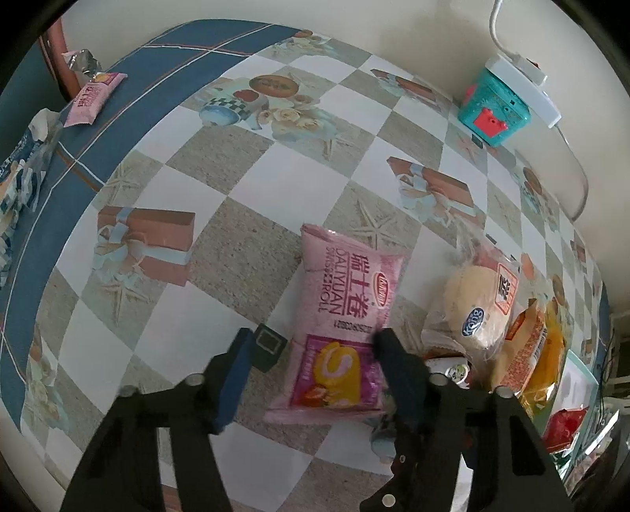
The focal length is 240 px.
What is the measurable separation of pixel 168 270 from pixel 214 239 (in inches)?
1.43

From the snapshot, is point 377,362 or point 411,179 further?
point 411,179

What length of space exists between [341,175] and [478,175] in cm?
16.7

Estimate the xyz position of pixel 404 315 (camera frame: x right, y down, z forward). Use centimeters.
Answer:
(6.0, 3.0, 15.1)

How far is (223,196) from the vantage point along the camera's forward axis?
150mm

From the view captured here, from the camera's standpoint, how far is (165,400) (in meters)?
0.061

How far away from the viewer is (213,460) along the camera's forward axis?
0.139 feet

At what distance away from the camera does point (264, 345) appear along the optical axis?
0.133 m

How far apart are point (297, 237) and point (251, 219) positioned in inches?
1.27

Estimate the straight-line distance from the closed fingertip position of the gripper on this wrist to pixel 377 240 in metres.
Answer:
0.077

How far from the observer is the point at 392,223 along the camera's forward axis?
167 mm

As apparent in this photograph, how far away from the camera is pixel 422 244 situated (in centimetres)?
16.7

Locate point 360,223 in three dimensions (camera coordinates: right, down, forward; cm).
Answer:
(3.2, -3.2, 16.2)

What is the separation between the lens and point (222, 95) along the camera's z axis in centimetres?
17.5

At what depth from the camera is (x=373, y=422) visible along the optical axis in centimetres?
13.0

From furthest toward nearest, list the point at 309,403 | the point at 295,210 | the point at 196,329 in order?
the point at 295,210 > the point at 196,329 > the point at 309,403

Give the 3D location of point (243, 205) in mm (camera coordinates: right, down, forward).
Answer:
(-46, -43, 151)

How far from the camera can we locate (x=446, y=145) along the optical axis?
0.679 feet

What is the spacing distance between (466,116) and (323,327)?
0.318m

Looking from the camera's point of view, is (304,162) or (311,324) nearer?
(311,324)

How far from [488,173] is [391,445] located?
28.9 centimetres

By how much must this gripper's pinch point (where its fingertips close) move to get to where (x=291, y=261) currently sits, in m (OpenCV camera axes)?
(-0.014, -0.040, 0.017)

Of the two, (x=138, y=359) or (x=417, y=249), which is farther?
(x=417, y=249)

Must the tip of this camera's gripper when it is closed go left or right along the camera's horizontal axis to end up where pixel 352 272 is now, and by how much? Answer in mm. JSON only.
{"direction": "right", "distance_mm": 18}

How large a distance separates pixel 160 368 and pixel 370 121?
0.260 metres

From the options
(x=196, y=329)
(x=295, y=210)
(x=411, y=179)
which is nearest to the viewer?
(x=196, y=329)

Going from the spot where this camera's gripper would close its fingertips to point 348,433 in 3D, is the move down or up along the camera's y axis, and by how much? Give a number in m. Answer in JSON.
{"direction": "down", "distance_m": 0.067}
